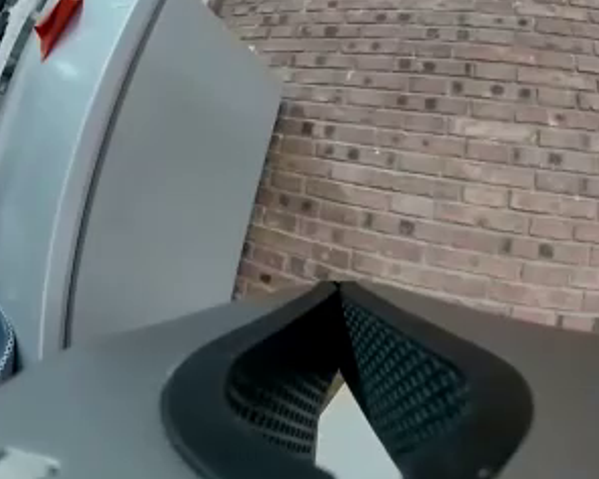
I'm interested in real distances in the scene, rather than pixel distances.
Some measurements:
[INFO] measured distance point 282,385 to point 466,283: 0.737 m
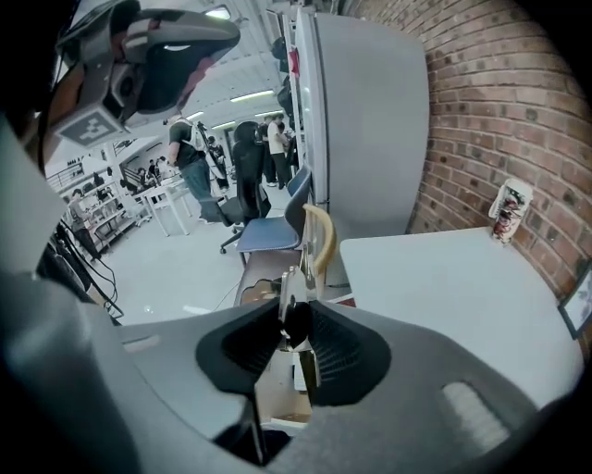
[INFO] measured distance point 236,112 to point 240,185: 4.433 m
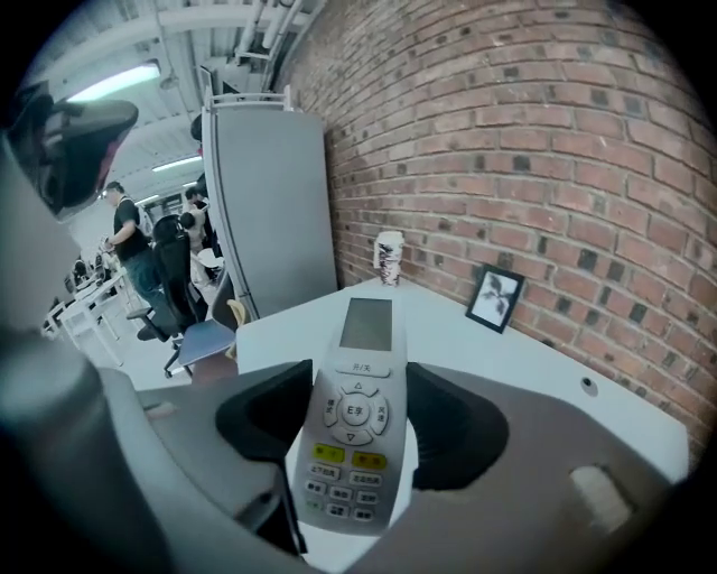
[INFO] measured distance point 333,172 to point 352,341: 0.932 m
